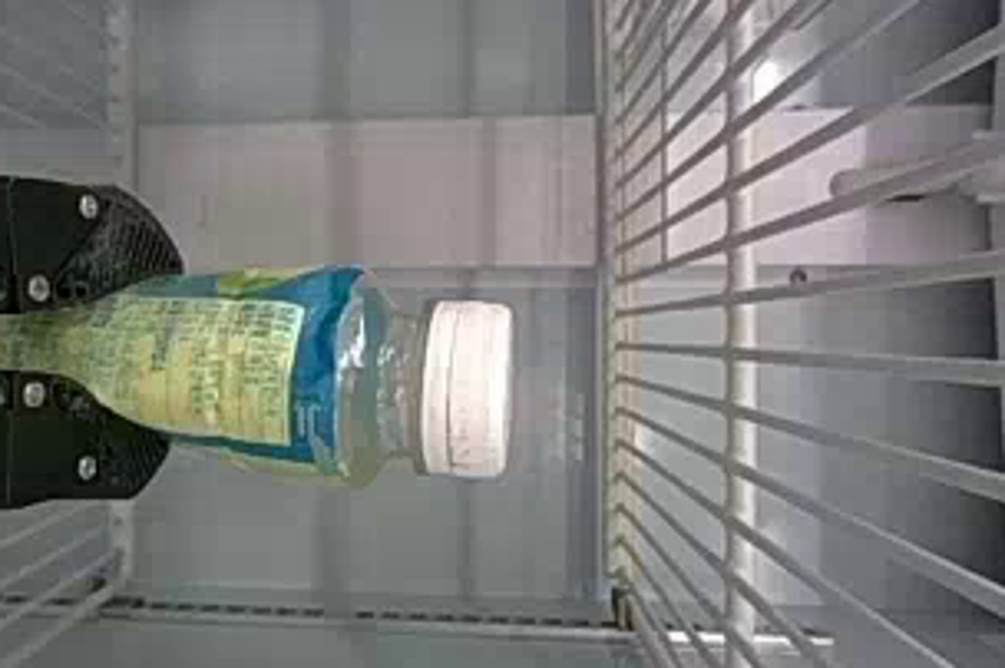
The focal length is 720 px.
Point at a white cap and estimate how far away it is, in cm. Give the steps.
Pixel: (464, 398)
Edge pixels: (466, 302), (466, 474)
Size in pixels = 474 − 302 = 172 px
True size ≈ 3.8 cm
Distance from the camera = focal length × true size ÷ size in pixels = 720 × 3.8 ÷ 172 = 15.9 cm
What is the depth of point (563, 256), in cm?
39.4
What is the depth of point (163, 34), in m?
0.424
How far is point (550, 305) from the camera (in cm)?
41.6
